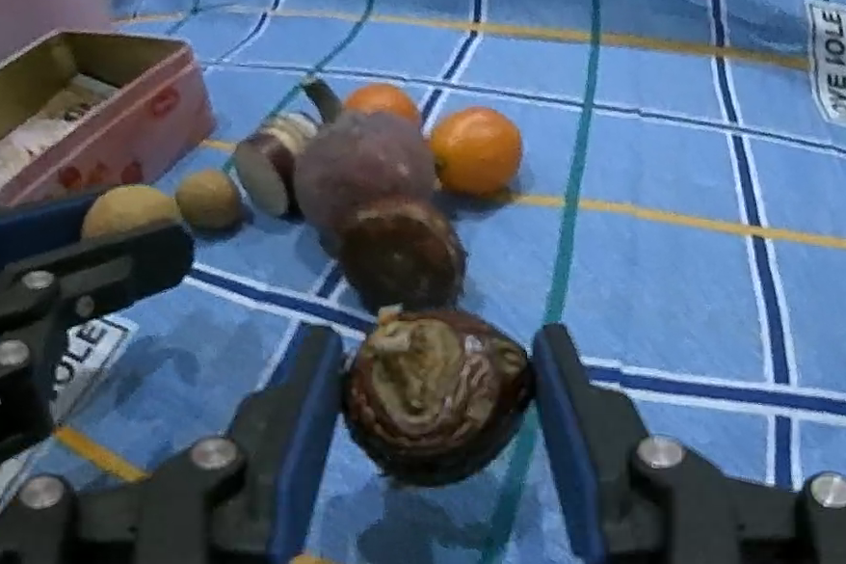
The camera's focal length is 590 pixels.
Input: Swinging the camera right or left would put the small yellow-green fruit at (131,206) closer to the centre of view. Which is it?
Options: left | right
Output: left
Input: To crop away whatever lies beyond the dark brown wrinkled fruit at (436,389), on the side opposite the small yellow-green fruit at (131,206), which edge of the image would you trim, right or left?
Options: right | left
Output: right
